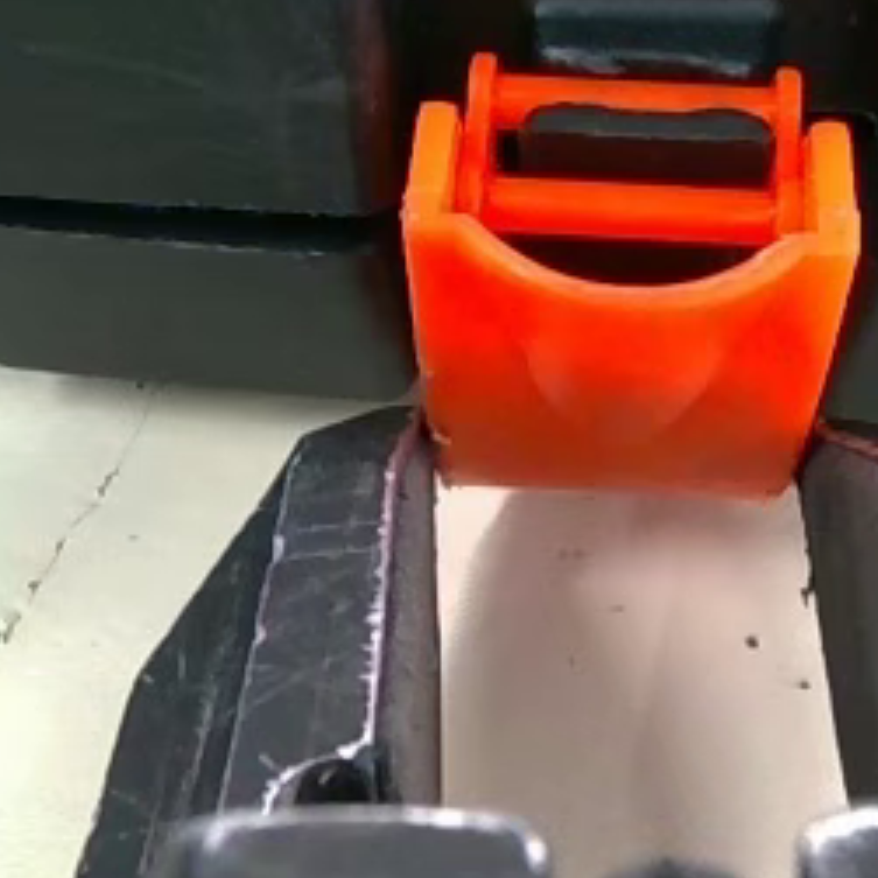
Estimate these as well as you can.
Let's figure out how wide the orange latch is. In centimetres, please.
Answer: 2.7 cm.
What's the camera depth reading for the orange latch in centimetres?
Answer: 8.3 cm.
